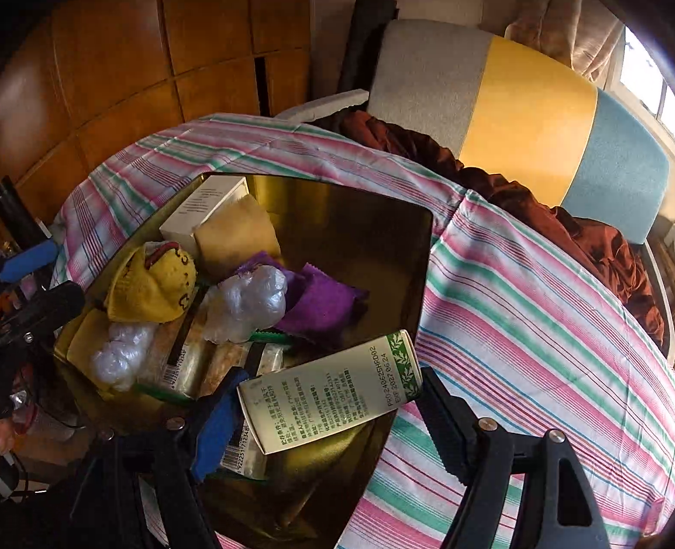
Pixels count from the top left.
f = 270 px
Kindly provide the distance between point <470, 386> and the green-printed box at <332, 397>. Report lengths in cm. No need to be exact.
14 centimeters
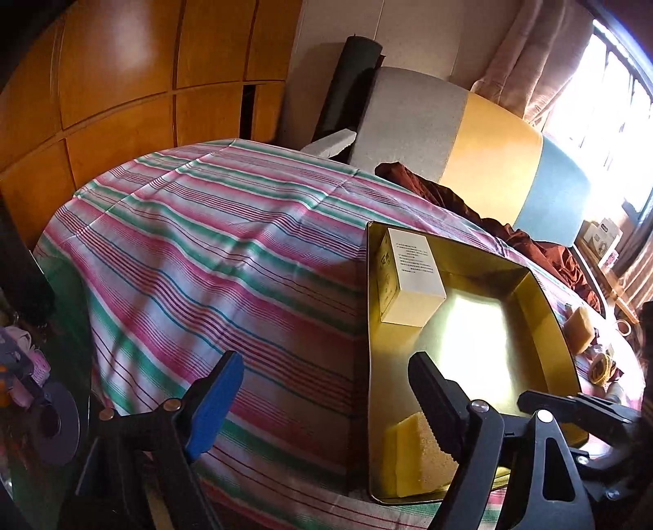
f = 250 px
Kindly provide the distance between the striped tablecloth at <212, 252> and the white box at <412, 281>. Report lengths in cm. No need to be exact.
22 centimeters
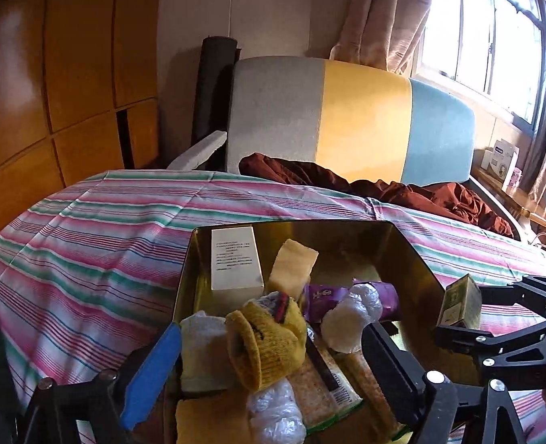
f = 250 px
Kindly provide the distance between point <254, 157> and the striped bedsheet at <83, 247>. Report lengths in cm. No need to be exact.
42 centimeters
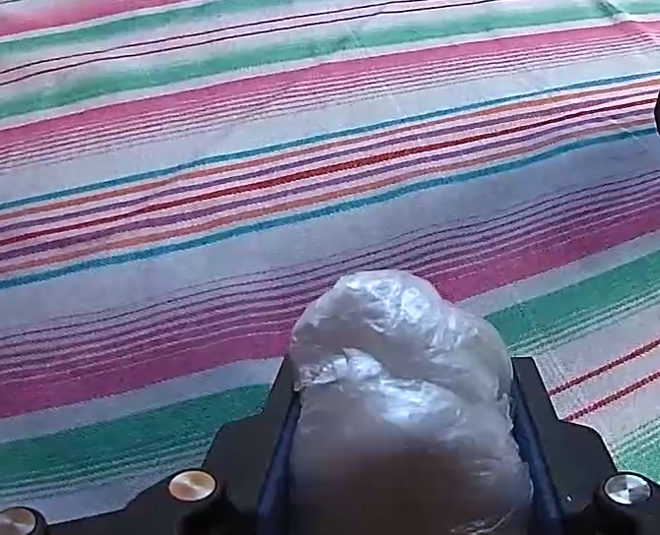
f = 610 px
Kindly provide the distance between the striped bedsheet at <312, 116> and point <425, 141>. Report lengths in cm. No need to be exact.
4 centimeters
